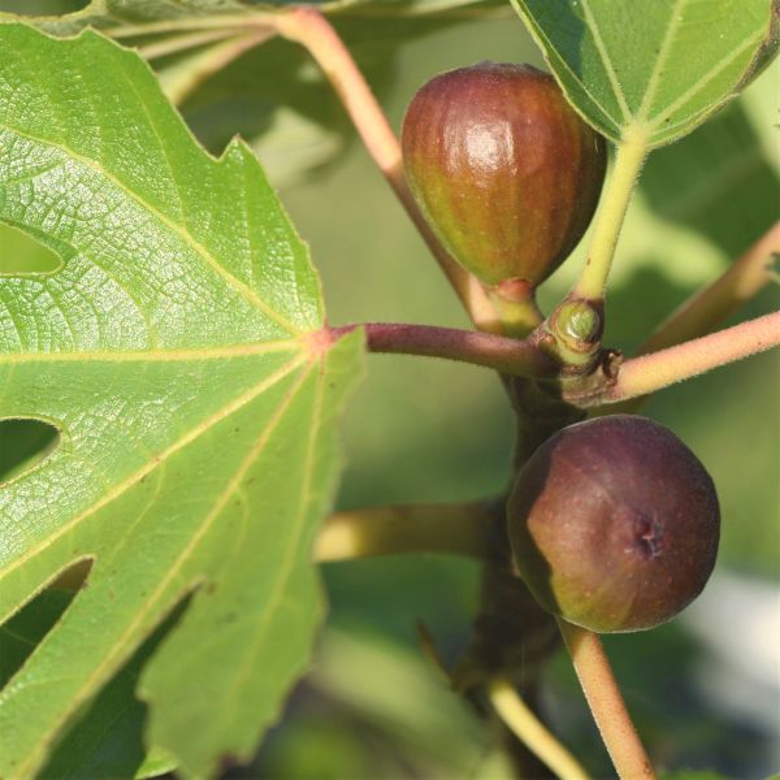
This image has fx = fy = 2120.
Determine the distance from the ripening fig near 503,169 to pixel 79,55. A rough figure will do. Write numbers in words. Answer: nine centimetres
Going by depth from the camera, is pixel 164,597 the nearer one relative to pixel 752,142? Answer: yes
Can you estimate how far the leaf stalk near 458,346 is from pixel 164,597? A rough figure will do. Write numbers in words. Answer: seven centimetres
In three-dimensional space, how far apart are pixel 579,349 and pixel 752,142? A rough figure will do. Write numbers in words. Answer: eighteen centimetres
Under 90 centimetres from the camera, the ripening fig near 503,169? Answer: yes
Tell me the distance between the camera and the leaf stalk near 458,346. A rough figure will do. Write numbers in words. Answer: thirty-nine centimetres
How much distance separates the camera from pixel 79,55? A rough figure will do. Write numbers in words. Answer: forty-one centimetres
